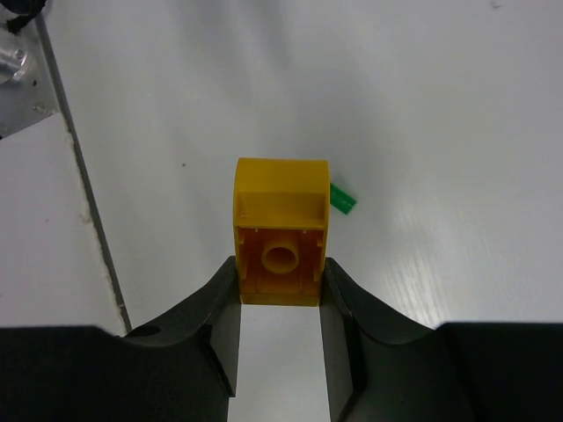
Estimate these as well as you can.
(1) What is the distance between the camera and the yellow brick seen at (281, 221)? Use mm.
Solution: 110 mm
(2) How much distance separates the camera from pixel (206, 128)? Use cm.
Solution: 34.5 cm
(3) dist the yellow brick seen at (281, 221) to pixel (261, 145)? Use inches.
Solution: 9.2 in
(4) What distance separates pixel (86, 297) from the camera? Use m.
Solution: 0.382 m
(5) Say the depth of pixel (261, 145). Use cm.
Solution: 33.2 cm
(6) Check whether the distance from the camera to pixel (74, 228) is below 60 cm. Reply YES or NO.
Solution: YES
